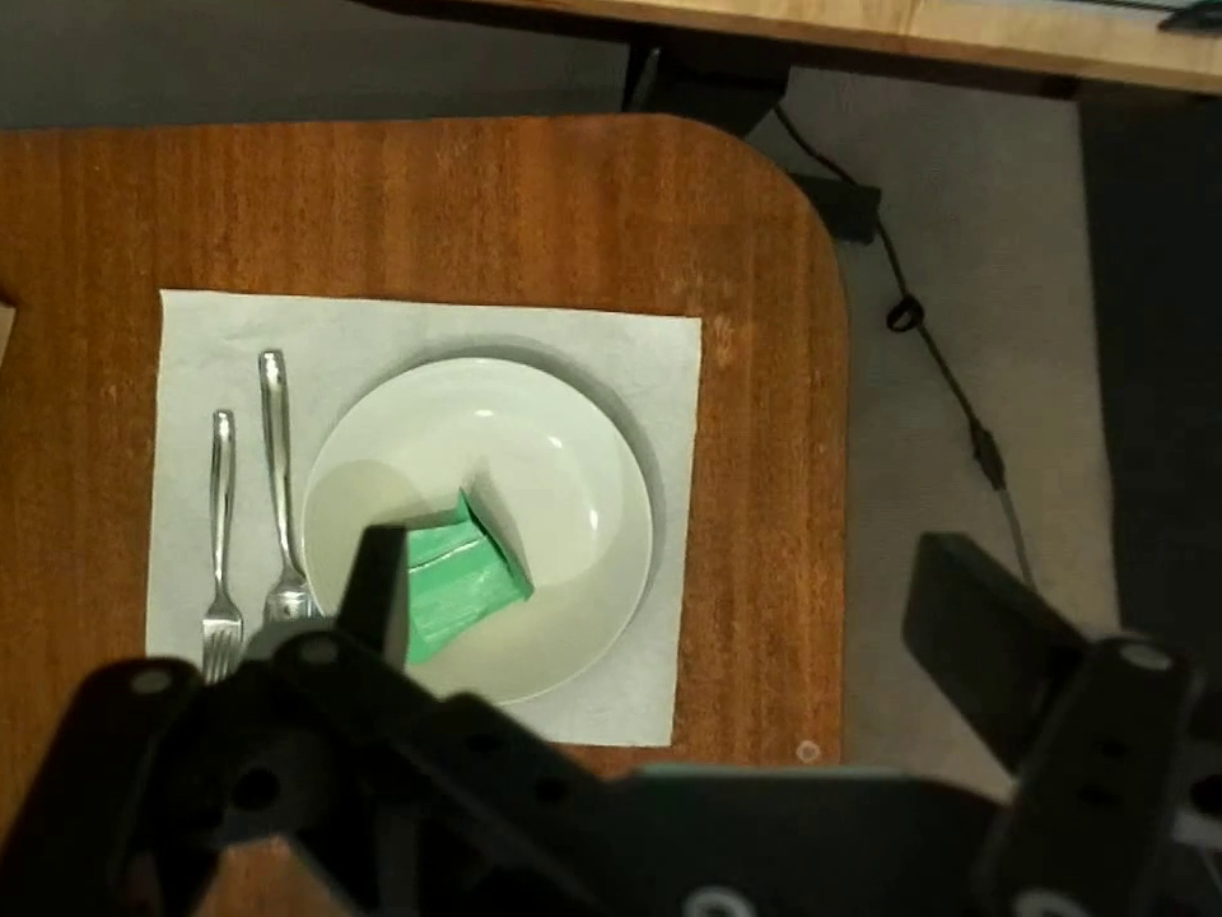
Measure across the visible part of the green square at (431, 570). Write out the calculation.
Real size: about 7.0 cm
Edge pixels: (407, 537), (471, 626)
Apparent size = sqrt((471 - 407)^2 + (626 - 537)^2) = 110 px
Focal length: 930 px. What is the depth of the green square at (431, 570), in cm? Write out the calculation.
Depth = focal length * real size / apparent size = 930 * 7.0 / 110 = 59.2 cm
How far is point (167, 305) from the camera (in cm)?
61.0
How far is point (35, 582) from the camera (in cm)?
63.0
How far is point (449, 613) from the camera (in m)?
0.58
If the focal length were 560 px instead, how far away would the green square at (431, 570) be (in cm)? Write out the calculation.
Depth = focal length * real size / apparent size = 560 * 7.0 / 110 = 35.6 cm
